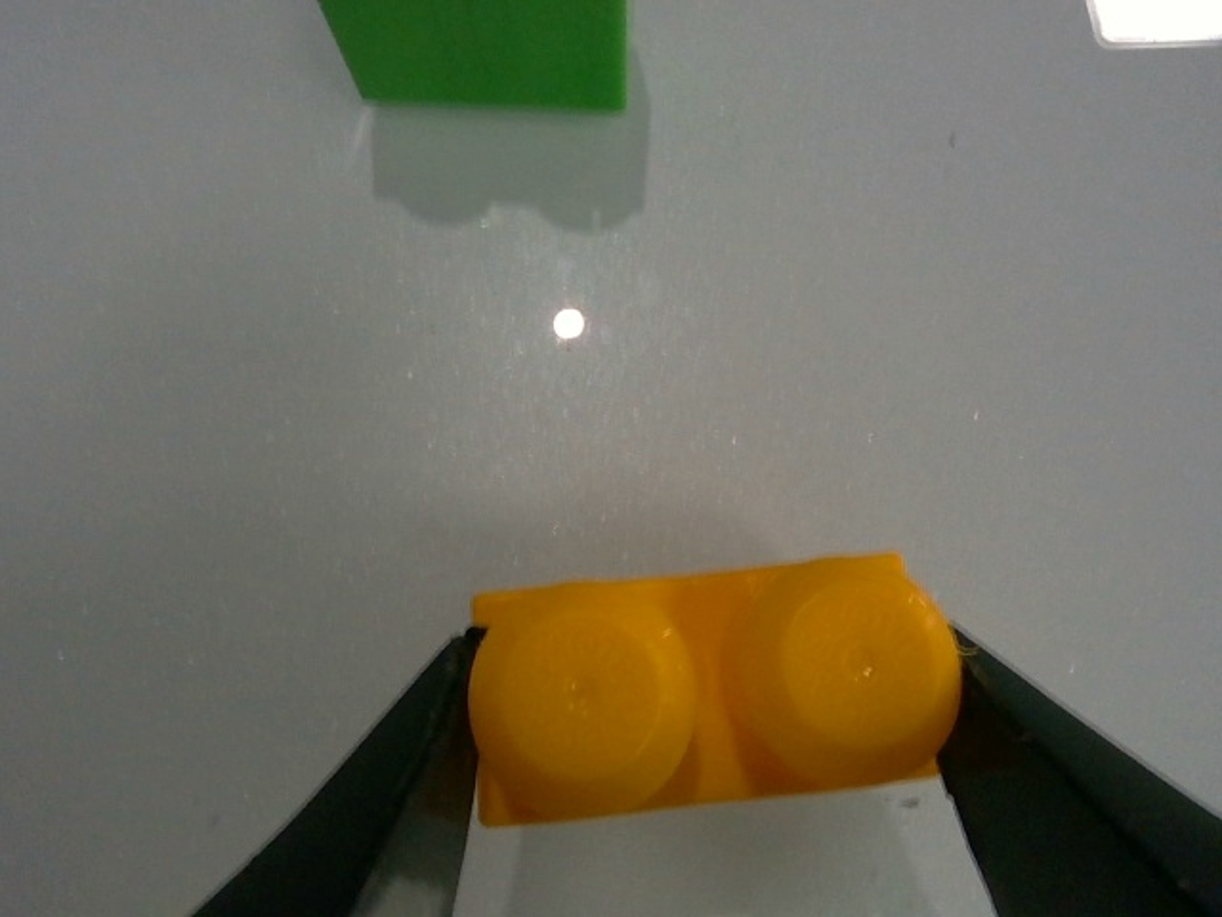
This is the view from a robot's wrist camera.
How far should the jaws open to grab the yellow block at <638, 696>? 2.7 cm
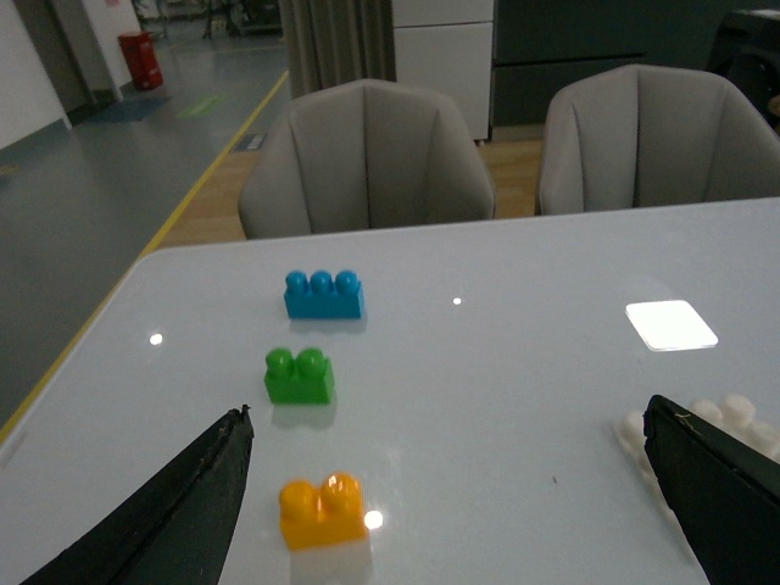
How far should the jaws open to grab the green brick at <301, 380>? 6.7 cm
